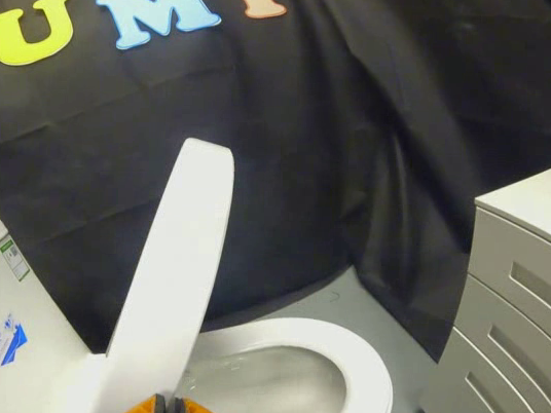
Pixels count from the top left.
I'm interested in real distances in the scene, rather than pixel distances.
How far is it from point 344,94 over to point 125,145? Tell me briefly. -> 806 mm
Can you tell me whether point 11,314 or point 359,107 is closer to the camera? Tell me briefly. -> Point 11,314 is nearer the lens.
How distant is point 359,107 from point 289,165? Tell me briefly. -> Around 374 mm.
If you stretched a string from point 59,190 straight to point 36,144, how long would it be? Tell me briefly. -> roughly 190 mm
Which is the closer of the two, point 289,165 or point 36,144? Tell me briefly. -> Going with point 36,144.
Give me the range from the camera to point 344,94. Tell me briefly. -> It's 1193 mm away.
